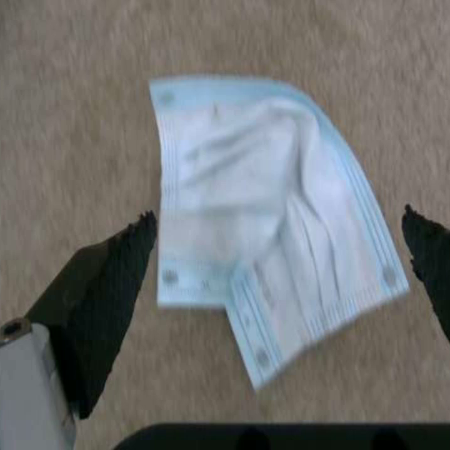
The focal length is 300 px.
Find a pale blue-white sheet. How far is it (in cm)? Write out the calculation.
Position in the image: (257, 201)
Edge pixels: (157, 266), (346, 142)
Span in the image = sqrt((346 - 157)^2 + (266 - 142)^2) = 226 px
Actual span ≈ 10.1 cm
Distance = focal length * actual span / span in the image = 300 * 10.1 / 226 = 13.4 cm
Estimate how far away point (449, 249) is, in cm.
9.7
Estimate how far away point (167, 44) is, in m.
0.149
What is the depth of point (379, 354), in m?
0.148
